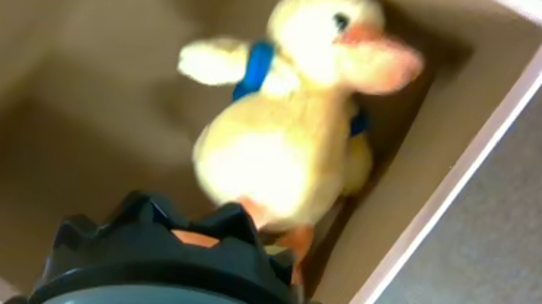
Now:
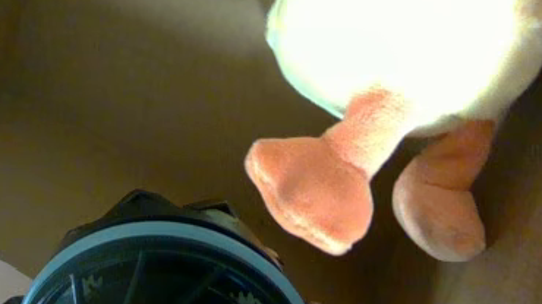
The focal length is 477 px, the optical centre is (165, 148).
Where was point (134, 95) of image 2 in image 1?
[97, 190]
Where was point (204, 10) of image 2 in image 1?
[151, 139]
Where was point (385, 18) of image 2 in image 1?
[250, 165]
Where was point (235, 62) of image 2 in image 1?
[169, 174]
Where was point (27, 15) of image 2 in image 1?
[25, 126]
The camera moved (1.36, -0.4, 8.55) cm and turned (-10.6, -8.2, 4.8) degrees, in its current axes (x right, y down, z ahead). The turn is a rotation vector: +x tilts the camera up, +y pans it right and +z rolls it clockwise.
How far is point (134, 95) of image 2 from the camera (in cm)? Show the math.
Match in image 1: (97, 190)
Lens distortion: small
With the camera's turn undone = (97, 190) rotated by (10.6, 8.2, -4.8) degrees = (166, 104)
Disparity in x = 166 - 134 = 32 px
Pixels from centre = 166 - 165 = 1 px
Depth = (focal length * move right - pixels from centre * move ahead) / disparity = (477 * 1.36 - 1 * 8.55) / 32 = (648.72 - 8.55) / 32 = 640.17 / 32 = 20.0 cm
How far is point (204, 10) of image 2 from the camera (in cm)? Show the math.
Match in image 1: (151, 139)
Lens distortion: small
With the camera's turn undone = (151, 139) rotated by (10.6, 8.2, -4.8) degrees = (216, 47)
Disparity in y = 47 - 10 = 37 px
Pixels from centre = 47 - 148 = -101 px
Depth = (focal length * move down - pixels from centre * move ahead) / disparity = (477 * (-0.4) - (-101) * 8.55) / 37 = (-190.8 - (-863.55)) / 37 = 672.75 / 37 = 18.2 cm
